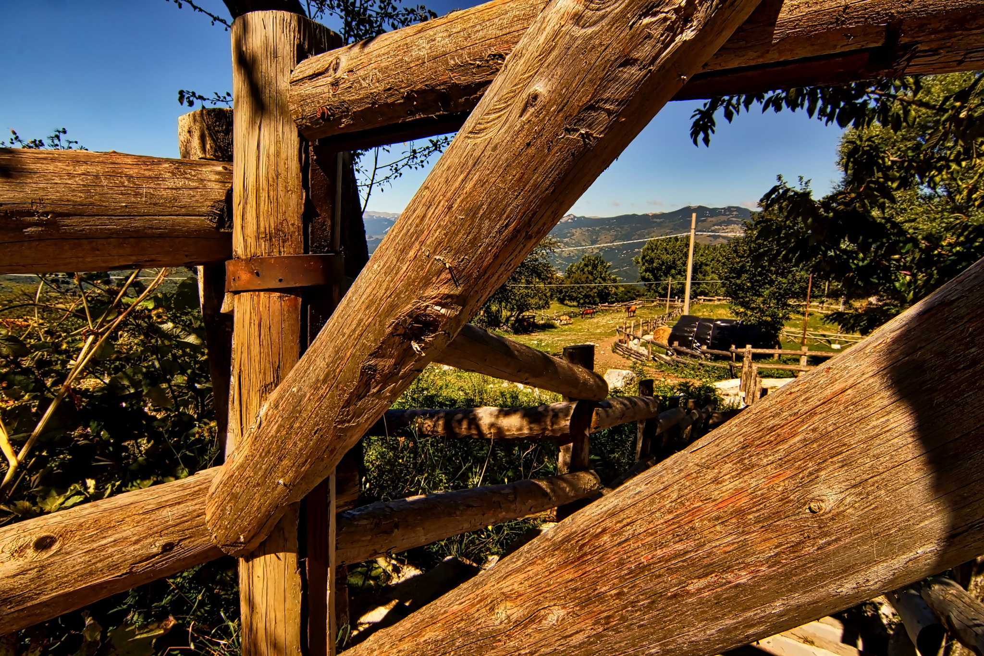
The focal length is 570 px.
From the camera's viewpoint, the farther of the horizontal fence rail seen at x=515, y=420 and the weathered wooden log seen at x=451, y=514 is the horizontal fence rail.
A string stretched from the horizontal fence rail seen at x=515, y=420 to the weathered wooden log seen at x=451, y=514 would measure 0.633 m.
